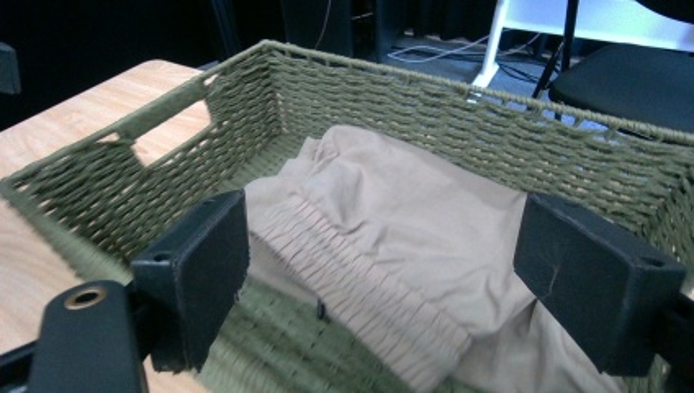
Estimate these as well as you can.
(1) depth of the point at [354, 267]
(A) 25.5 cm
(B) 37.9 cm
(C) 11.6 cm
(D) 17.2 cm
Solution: A
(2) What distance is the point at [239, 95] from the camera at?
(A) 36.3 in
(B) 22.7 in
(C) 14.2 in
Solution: C
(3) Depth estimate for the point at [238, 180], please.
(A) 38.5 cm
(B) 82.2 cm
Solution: A
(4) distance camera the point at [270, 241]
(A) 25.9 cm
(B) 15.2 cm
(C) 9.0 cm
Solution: A
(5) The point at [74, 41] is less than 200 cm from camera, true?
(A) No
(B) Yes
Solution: B
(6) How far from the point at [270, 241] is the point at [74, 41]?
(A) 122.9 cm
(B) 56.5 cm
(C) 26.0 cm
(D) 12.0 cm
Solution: A
